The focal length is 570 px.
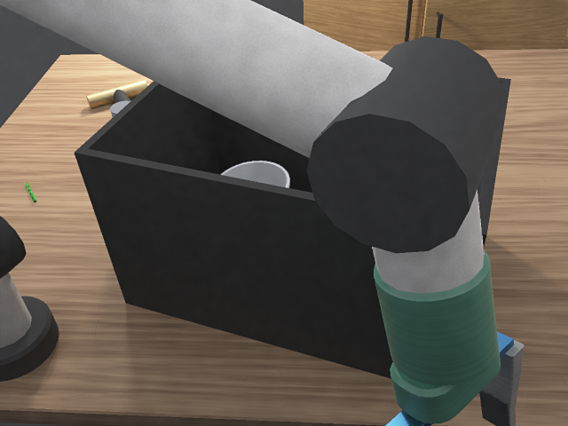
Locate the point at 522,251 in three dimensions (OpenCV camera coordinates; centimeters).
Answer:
(30.3, 4.9, 72.4)

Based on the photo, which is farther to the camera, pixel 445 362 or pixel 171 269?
pixel 171 269

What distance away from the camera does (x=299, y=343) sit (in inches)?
24.12

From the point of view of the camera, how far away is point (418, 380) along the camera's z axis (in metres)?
0.315

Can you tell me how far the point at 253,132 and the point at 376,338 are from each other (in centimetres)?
34.5

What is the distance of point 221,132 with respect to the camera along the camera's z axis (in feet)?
2.618

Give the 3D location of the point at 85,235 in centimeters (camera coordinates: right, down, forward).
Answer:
(-27.3, 3.1, 78.5)

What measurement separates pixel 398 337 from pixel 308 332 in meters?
0.293

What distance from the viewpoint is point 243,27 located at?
0.258 meters

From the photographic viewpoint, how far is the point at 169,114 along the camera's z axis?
2.233ft

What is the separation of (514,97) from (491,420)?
756 mm

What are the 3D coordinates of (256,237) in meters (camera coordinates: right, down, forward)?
(-0.025, 0.023, 0.529)

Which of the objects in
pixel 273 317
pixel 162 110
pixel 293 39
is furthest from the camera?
pixel 162 110

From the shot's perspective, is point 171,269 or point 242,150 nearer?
point 171,269

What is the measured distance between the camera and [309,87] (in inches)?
9.96

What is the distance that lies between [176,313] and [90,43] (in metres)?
0.431

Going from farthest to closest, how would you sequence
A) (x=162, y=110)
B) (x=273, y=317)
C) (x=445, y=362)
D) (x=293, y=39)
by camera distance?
(x=162, y=110) > (x=273, y=317) > (x=445, y=362) > (x=293, y=39)

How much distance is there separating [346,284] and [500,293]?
249 mm

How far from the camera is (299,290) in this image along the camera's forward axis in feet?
1.823

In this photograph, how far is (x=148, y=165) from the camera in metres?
0.523

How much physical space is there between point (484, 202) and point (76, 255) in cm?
53.1

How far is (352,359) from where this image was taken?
597 millimetres
